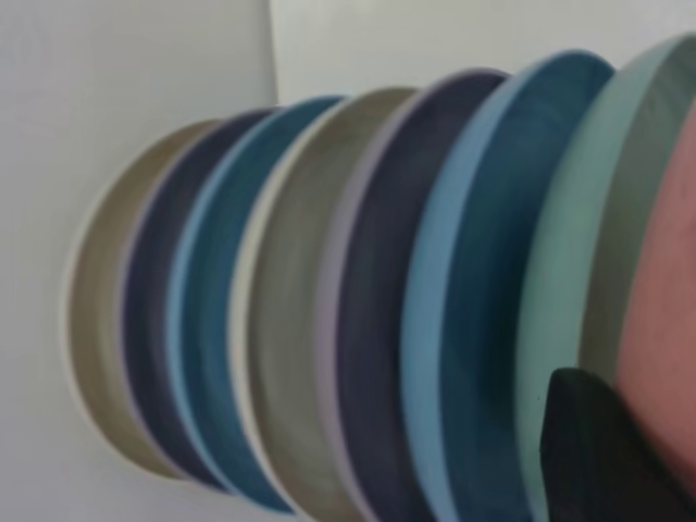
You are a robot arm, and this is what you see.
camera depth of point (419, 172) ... 227 mm
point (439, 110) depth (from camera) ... 238 mm
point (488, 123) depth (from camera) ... 207 mm
